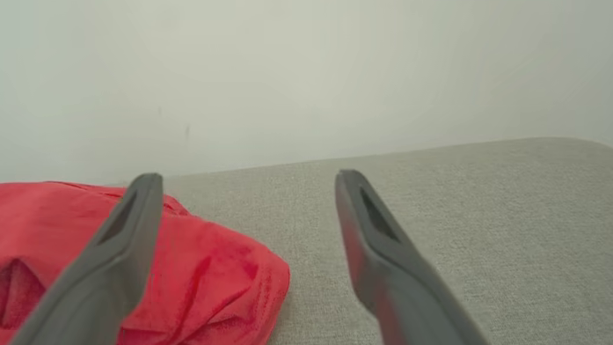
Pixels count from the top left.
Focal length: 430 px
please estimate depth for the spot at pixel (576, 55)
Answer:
~59.5cm
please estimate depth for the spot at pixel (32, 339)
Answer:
~6.1cm
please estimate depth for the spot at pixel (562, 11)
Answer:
~57.1cm
